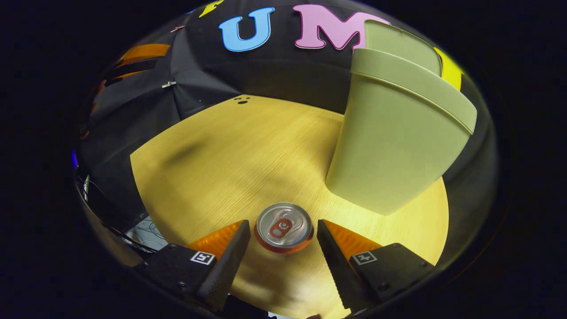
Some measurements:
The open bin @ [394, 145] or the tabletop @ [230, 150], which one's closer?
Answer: the open bin
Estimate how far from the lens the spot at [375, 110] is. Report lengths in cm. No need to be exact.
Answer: 13 cm
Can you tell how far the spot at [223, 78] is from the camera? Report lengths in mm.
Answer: 657 mm
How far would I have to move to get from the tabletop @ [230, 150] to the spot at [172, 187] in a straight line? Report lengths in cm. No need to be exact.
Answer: 20 cm
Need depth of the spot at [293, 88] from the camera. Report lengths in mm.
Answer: 568 mm
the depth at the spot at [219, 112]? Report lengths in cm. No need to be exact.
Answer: 58 cm
